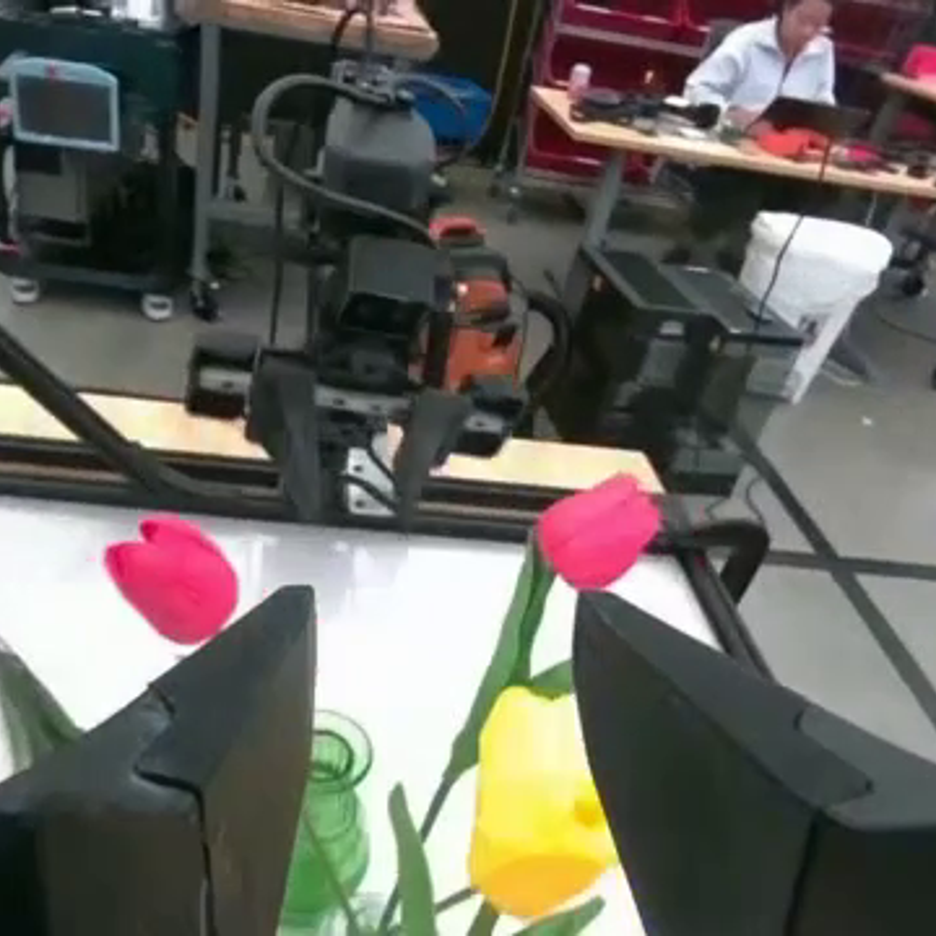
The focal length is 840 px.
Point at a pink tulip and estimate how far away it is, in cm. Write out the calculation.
Position in the image: (172, 573)
Endpoints: (140, 613), (212, 541)
Size in the image = sqrt((212 - 140)**2 + (613 - 541)**2) = 102 px
True size ~ 3.2 cm
Distance = focal length * true size / size in the image = 840 * 3.2 / 102 = 26.4 cm
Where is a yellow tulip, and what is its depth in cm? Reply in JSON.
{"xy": [542, 846], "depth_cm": 20.4}
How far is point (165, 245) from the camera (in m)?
2.864
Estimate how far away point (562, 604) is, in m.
0.743
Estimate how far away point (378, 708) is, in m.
0.620
